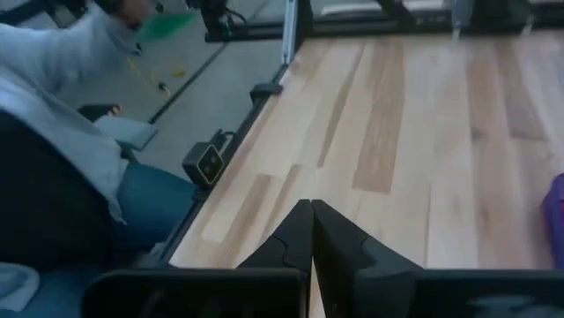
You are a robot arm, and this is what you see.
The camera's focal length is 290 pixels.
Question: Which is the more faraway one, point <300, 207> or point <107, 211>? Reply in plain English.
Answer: Comparing point <107, 211> and point <300, 207>, the more distant object is point <107, 211>.

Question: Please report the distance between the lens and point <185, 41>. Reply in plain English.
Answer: The distance between the lens and point <185, 41> is 129.7 inches.

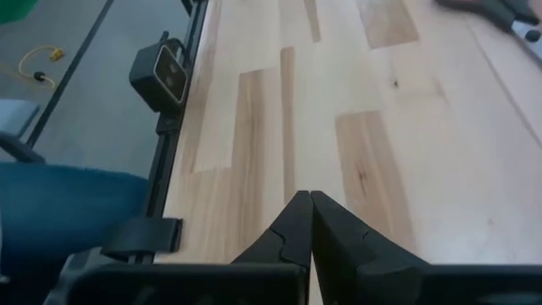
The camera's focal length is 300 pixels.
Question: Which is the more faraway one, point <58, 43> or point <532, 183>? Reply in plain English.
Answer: Comparing point <532, 183> and point <58, 43>, the more distant object is point <58, 43>.

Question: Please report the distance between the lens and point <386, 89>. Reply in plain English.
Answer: The distance between the lens and point <386, 89> is 10.0 inches.

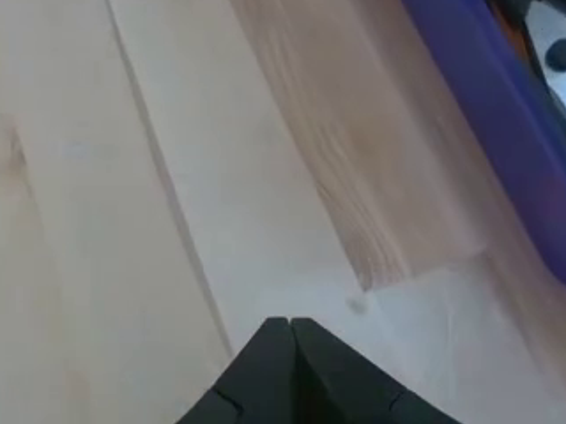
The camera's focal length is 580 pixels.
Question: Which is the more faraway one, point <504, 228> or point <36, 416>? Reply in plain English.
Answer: Comparing point <36, 416> and point <504, 228>, the more distant object is point <504, 228>.

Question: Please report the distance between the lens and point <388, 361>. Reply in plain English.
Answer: The distance between the lens and point <388, 361> is 6.6 inches.

